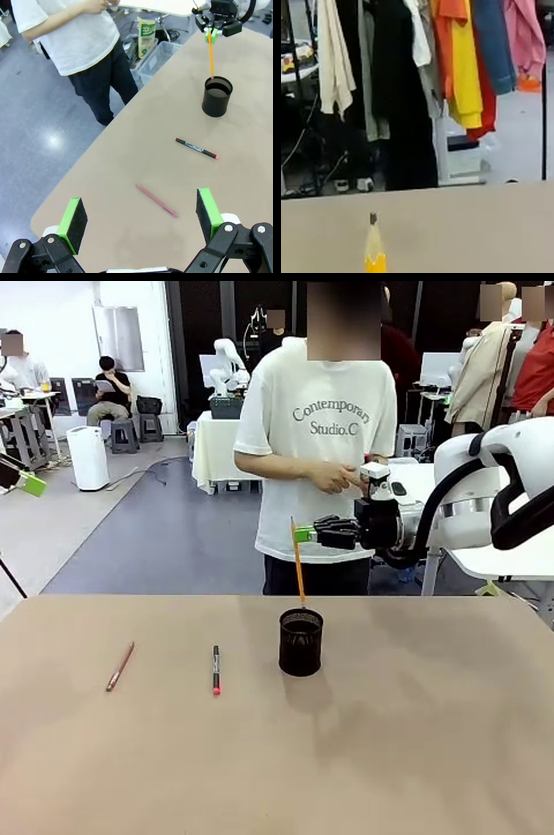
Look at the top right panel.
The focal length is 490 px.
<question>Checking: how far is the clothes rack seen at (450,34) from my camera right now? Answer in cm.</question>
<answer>Estimated at 168.7 cm.</answer>
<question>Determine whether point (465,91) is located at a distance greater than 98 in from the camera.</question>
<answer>no</answer>
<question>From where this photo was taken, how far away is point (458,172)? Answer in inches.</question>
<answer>It's about 120.4 in away.</answer>
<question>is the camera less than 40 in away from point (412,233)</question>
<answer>yes</answer>
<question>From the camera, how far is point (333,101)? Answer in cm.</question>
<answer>190.1 cm or so.</answer>
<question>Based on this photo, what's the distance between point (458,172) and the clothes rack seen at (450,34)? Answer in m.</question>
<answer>approx 1.494 m</answer>
